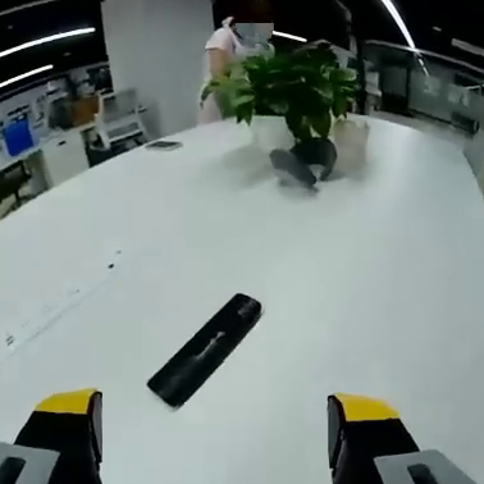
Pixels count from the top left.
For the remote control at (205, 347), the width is 4.0 cm.
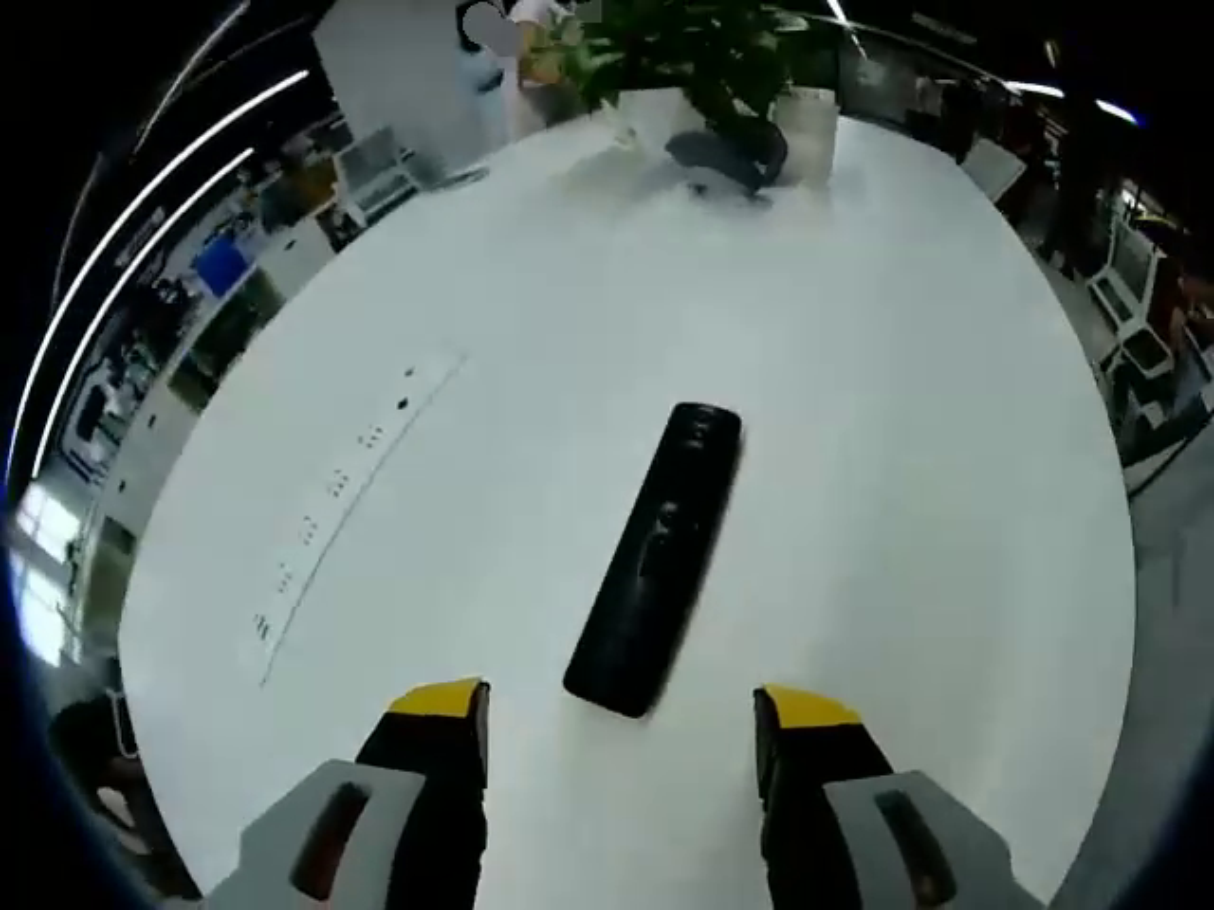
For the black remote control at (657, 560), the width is 4.2 cm.
